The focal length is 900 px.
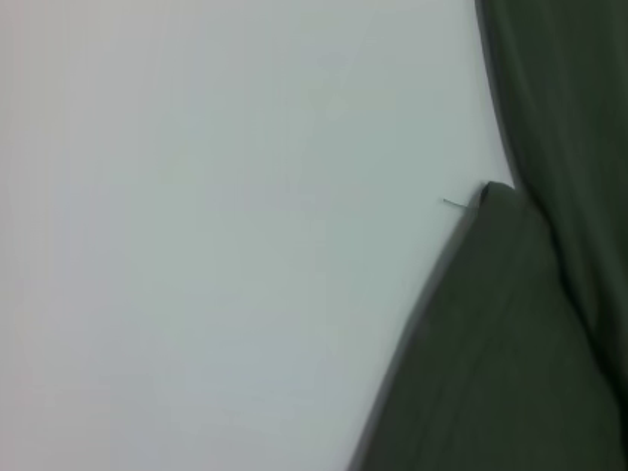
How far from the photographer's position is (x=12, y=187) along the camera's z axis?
0.204 m

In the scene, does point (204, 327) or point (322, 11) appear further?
point (322, 11)

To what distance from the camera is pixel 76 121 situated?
0.723 feet

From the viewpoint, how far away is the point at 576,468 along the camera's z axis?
0.824ft

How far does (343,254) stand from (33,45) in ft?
0.311

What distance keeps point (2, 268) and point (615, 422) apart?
17.5 centimetres

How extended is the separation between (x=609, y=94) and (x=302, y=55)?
0.414 feet

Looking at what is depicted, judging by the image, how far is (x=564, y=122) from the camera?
312 mm

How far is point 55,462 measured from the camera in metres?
0.183

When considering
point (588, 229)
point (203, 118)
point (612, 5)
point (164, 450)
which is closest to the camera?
point (164, 450)

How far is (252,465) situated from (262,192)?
0.073 metres

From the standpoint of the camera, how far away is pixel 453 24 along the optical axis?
0.314 m

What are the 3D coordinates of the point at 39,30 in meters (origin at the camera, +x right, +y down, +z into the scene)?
(-0.068, -0.051, 0.227)

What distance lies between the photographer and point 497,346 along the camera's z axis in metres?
0.258

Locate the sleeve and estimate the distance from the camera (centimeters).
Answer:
[494, 419], 24.5 centimeters

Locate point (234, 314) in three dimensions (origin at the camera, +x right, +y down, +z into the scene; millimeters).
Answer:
(-19, 19, 219)

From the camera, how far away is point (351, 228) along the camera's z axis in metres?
0.249

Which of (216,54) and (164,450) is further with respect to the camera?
(216,54)
